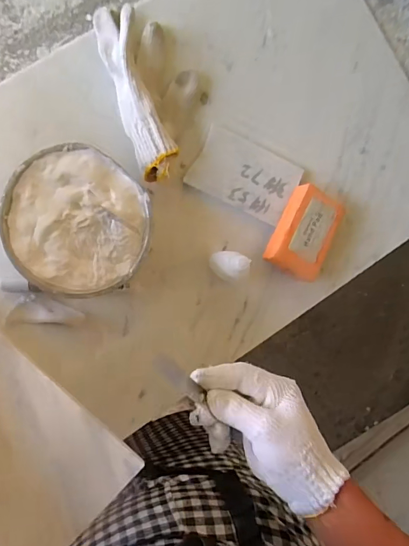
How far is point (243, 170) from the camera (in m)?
0.483
